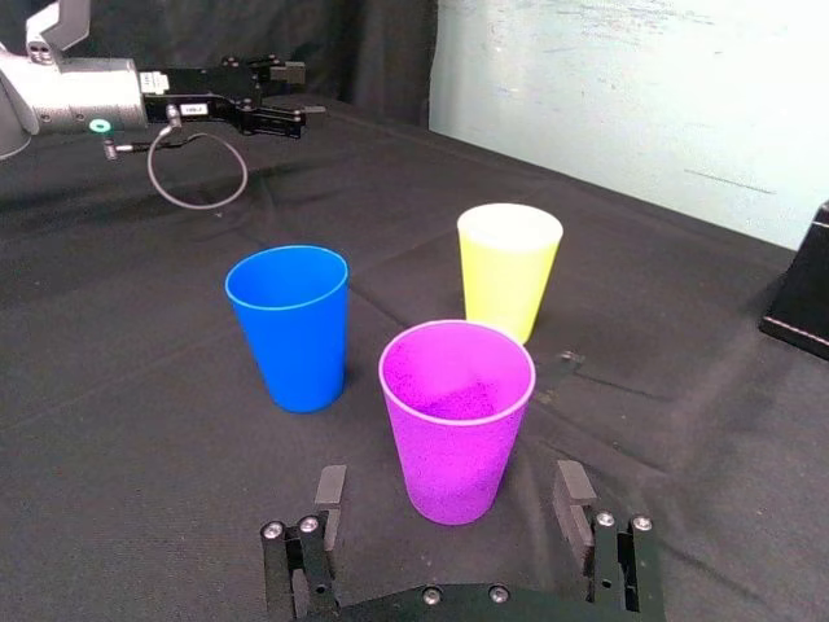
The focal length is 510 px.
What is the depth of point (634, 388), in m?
0.316
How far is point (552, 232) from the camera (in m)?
0.315
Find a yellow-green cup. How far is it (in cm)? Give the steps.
Position in the image: (513, 281)
Opposite edges: (462, 254), (547, 281)
Apparent size = √((547 - 462)² + (281 - 254)²) = 89 px
Actual size ≈ 5.5 cm
Distance = focal length × actual size / apparent size = 510 × 5.5 / 89 = 31.5 cm
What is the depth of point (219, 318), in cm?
37.5
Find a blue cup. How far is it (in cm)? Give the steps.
Position in the image: (286, 290)
Opposite edges: (286, 246), (286, 410)
Apparent size = 410 - 246 = 164 px
Actual size ≈ 9.4 cm
Distance = focal length × actual size / apparent size = 510 × 9.4 / 164 = 29.2 cm
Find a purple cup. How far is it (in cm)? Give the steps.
Position in the image: (456, 379)
Opposite edges: (411, 501), (474, 322)
Apparent size = √((474 - 411)² + (501 - 322)²) = 190 px
Actual size ≈ 8.9 cm
Distance = focal length × actual size / apparent size = 510 × 8.9 / 190 = 23.9 cm
